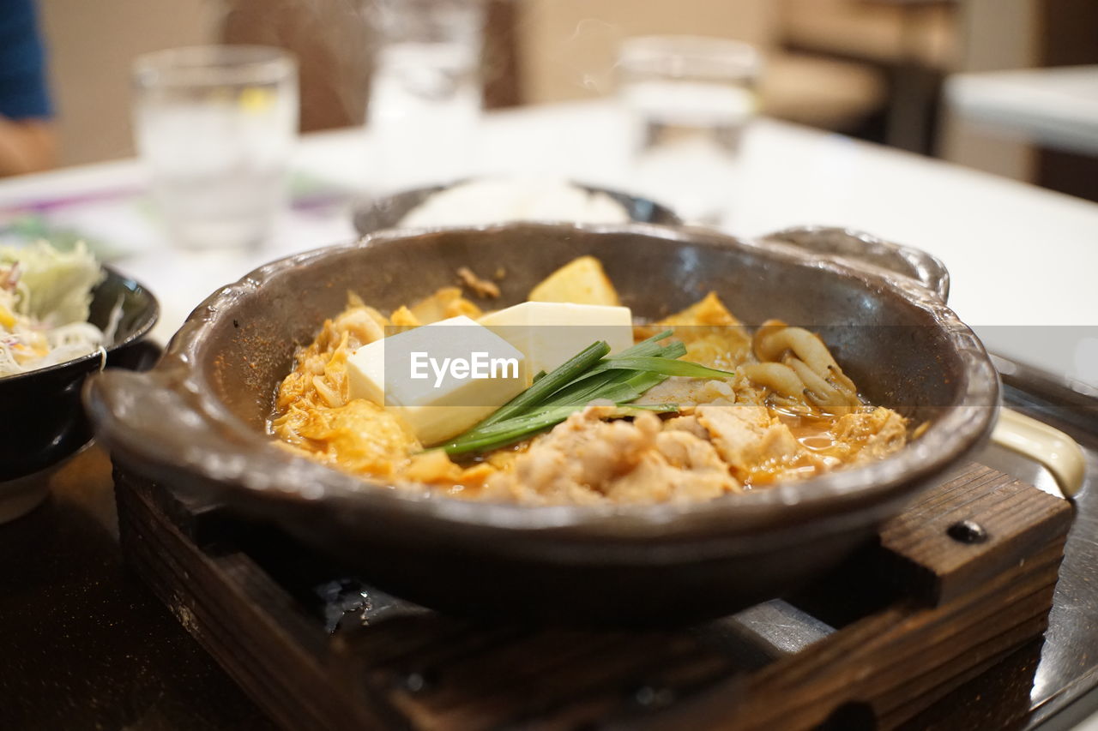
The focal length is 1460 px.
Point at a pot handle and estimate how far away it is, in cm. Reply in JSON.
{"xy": [178, 434], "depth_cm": 30.1}
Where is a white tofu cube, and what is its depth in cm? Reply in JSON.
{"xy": [439, 375], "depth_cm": 38.4}
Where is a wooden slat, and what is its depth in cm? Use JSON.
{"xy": [980, 506], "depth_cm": 36.5}
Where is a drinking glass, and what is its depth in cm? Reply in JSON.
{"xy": [216, 139], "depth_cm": 60.1}
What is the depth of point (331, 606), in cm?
37.4
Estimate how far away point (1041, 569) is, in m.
0.365
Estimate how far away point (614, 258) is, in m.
0.458
